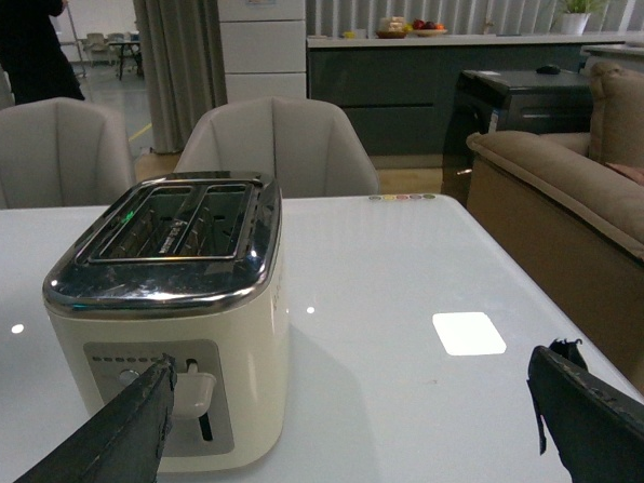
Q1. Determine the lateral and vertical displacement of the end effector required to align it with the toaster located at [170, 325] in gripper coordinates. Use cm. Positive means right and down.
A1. [-8.4, 8.6]

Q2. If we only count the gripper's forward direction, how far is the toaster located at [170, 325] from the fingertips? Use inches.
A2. 4.8

